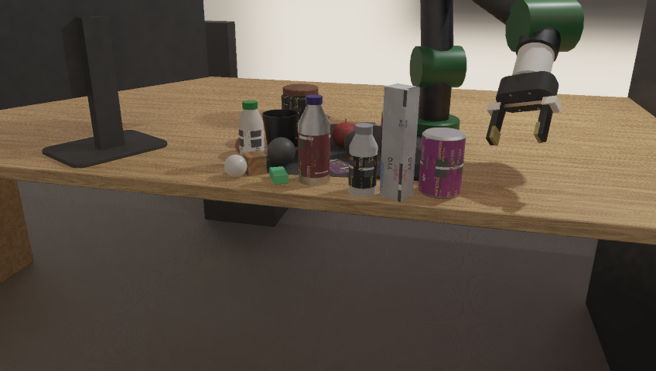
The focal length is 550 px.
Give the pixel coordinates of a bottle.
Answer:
(251,128)

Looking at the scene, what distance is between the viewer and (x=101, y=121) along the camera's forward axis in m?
1.147

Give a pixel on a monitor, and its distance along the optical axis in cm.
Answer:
(98, 62), 111.1 cm

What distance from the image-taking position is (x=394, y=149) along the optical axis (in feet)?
2.987

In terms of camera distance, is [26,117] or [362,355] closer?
[26,117]

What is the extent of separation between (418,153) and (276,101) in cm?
62.4

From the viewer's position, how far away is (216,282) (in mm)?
2171

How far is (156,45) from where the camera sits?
1.230 metres

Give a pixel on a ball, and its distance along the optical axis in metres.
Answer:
(281, 151), 1.072 metres

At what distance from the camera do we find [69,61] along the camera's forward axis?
1.092 meters

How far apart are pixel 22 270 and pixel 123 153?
1.443 metres

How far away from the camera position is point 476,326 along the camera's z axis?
75.19 inches

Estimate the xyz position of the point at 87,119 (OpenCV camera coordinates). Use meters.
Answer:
(-0.636, -0.175, 1.449)

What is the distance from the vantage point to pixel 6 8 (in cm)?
98.6

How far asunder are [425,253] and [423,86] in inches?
49.82

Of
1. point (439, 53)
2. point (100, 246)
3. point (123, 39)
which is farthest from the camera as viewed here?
point (100, 246)

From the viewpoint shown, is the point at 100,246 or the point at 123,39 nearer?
the point at 123,39

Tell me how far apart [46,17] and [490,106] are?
852 millimetres

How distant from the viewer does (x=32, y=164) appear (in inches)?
43.52

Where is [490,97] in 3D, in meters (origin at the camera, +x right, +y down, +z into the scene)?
(0.520, -0.284, 1.757)
